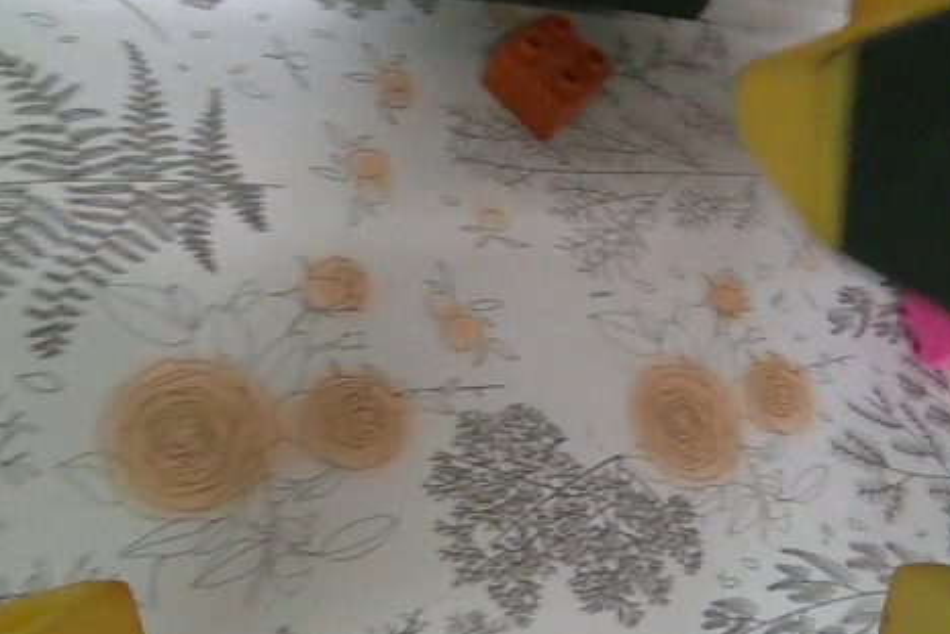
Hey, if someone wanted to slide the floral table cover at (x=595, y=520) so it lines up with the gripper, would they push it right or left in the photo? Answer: left
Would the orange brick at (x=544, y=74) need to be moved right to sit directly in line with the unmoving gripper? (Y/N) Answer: N
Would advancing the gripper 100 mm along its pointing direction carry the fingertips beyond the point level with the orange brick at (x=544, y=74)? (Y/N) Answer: N
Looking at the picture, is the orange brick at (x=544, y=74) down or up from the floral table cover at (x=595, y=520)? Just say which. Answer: up
